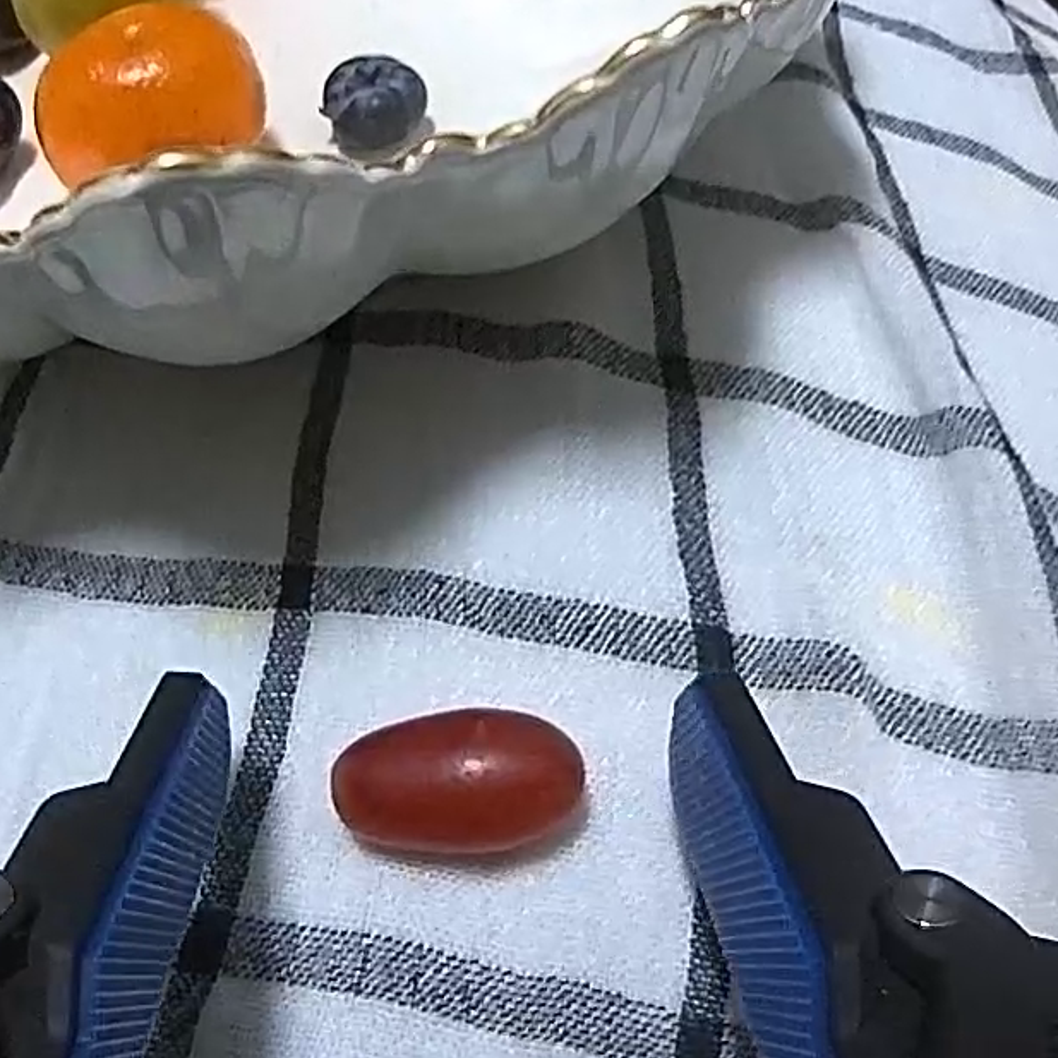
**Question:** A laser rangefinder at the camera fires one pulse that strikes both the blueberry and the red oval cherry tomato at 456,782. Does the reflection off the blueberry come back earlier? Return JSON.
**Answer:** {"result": "no"}

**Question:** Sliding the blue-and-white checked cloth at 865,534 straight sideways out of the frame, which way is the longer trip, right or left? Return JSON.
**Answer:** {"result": "left"}

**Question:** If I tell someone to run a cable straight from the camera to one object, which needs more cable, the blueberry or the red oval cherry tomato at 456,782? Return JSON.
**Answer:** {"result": "the blueberry"}

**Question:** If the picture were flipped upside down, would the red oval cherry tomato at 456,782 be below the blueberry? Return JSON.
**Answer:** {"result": "no"}

